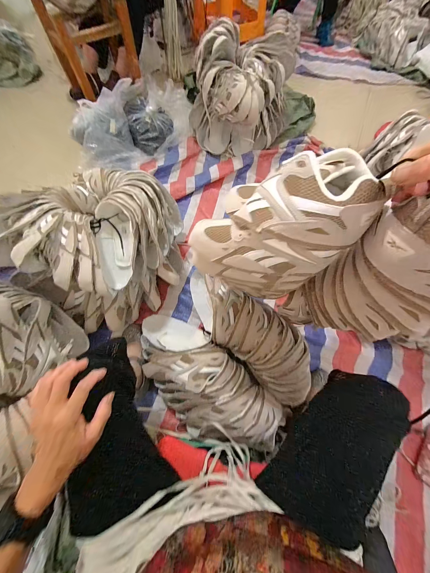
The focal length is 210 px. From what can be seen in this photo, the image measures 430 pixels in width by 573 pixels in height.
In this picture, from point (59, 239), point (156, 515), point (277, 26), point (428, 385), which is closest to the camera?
point (156, 515)

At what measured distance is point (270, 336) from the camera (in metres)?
0.623

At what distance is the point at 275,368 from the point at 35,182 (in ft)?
5.734

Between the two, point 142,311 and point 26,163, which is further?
point 26,163

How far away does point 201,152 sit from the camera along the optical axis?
106.1 cm

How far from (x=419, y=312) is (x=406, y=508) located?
716mm

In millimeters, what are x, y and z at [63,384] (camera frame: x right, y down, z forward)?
(-203, 131, 287)

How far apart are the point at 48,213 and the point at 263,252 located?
0.607m

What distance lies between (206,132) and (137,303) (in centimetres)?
87.9

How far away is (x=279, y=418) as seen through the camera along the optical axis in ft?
1.802

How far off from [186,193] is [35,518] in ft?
3.181

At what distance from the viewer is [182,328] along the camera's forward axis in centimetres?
74.6

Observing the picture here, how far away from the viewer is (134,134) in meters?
0.991

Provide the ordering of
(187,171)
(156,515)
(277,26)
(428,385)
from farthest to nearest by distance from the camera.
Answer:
(277,26)
(187,171)
(428,385)
(156,515)

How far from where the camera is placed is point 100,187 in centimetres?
71.9

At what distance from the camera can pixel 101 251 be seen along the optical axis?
2.109ft

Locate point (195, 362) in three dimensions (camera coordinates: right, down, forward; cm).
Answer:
(-5.2, 20.6, 57.6)

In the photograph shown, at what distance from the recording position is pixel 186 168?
1026 millimetres

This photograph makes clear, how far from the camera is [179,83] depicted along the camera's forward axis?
4.141 ft

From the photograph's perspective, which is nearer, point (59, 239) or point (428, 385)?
point (59, 239)

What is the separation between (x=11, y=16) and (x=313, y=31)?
6.210 feet

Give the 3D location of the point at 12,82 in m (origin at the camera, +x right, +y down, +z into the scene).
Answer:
(-1.110, -1.114, 1.168)

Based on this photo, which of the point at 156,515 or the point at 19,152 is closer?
the point at 156,515
